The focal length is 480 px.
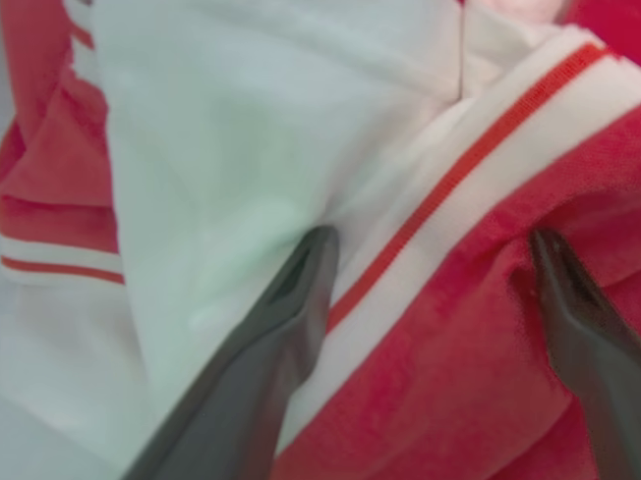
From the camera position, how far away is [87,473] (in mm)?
145

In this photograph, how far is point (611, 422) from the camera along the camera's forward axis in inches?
2.41

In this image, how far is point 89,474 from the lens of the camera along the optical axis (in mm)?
145

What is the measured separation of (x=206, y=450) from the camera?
2.63 inches

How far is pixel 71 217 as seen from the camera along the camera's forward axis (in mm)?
120

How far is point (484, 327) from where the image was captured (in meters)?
0.086

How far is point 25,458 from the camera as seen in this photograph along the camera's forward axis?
141 millimetres
